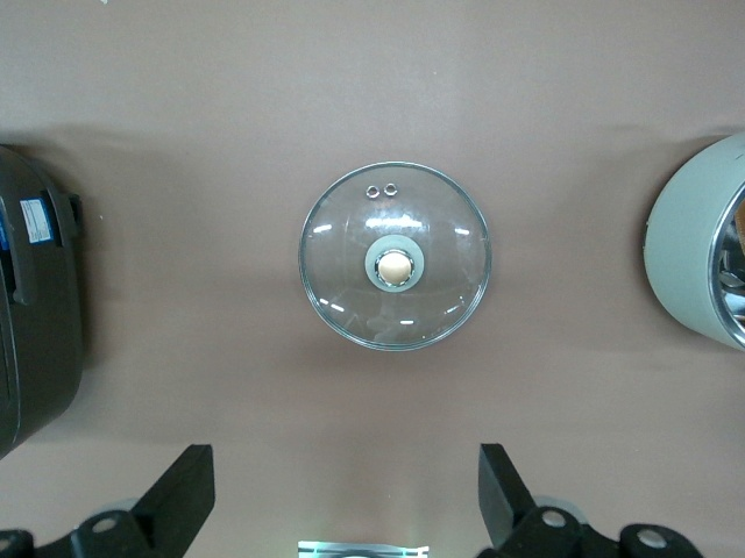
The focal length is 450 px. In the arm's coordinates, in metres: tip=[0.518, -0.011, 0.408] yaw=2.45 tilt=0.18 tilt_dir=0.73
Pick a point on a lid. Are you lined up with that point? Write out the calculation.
Lid: pixel (397, 249)
Going straight down, the gripper lands at: (375, 253)
Offset right in the image: about 0.026 m
Offset up in the image: about 0.005 m
Image right, in the arm's axes = (cos(yaw), sin(yaw)) = (cos(2.45), sin(2.45)) = (-0.770, 0.638)
Image up, in the arm's axes = (-sin(yaw), cos(yaw)) = (-0.638, -0.770)
Move = offset right * image right + offset up * image up = 0.026 * (-0.770, 0.638) + 0.005 * (-0.638, -0.770) = (-0.023, 0.013) m
New position = tip + move = (0.518, -0.011) + (-0.023, 0.013) = (0.495, 0.002) m
Length of the move = sqrt((-0.023)^2 + 0.013^2) = 0.026 m
Lined up (within 0.02 m)? 0.026 >= 0.02, so no
